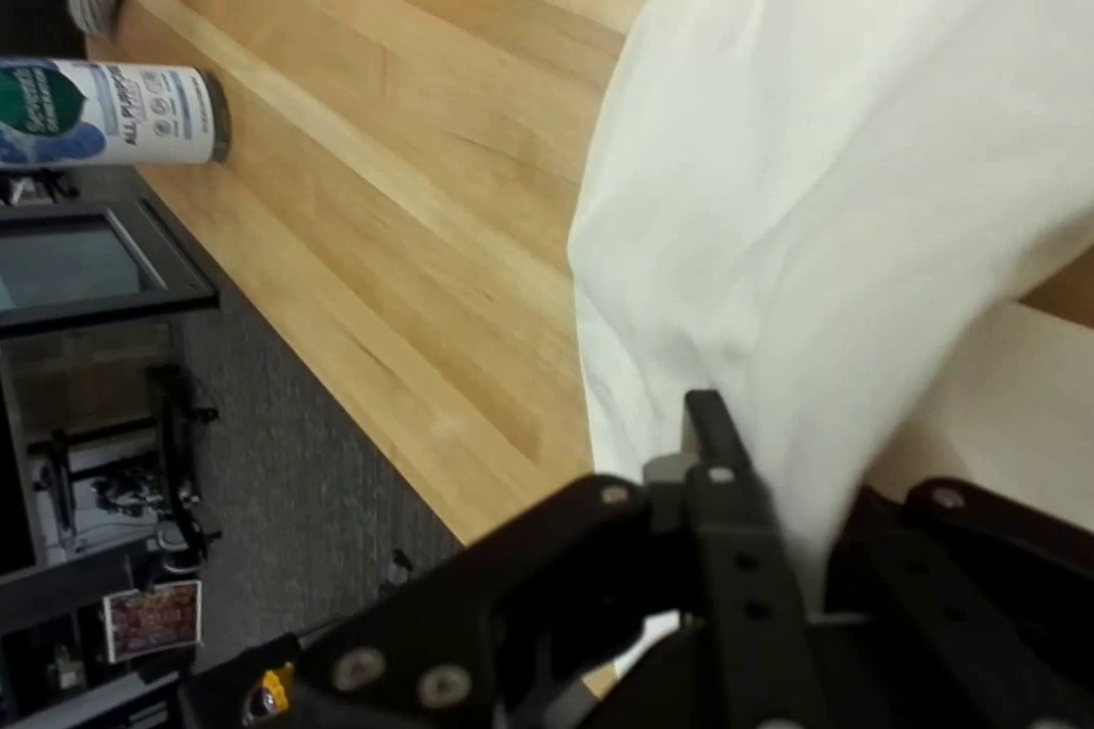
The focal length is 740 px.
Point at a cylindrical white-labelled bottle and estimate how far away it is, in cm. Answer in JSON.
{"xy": [141, 113], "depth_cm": 52.3}
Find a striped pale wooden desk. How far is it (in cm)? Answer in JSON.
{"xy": [435, 204], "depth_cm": 40.9}
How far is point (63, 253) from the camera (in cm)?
328.5
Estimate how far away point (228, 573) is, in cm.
412.4
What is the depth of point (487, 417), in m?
0.416
